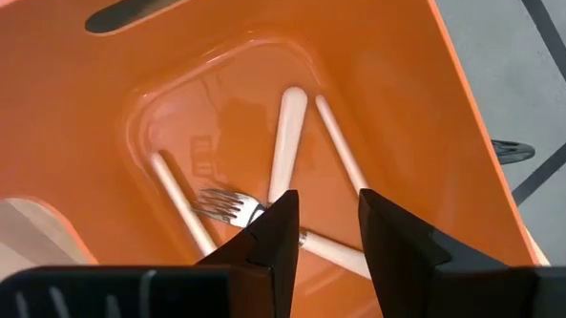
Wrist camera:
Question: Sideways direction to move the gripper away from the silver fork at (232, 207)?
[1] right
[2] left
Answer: [1]

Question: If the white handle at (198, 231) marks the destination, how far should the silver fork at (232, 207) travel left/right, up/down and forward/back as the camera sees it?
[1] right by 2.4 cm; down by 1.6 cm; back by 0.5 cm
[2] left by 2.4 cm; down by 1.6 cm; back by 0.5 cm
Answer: [2]

